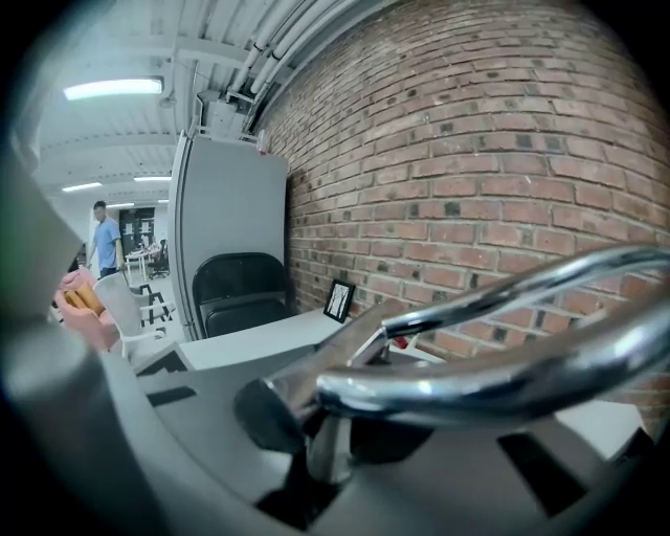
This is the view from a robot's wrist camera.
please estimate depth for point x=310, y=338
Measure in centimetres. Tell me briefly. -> From where the picture was taken, point x=310, y=338 is about 47.6 cm away.
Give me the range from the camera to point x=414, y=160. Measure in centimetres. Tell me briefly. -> Point x=414, y=160 lies at roughly 38.8 cm from the camera.
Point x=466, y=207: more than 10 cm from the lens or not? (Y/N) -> Y
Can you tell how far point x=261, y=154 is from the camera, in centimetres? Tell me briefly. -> In this image, the depth of point x=261, y=154 is roughly 65.3 cm.
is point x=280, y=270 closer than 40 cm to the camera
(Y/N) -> N
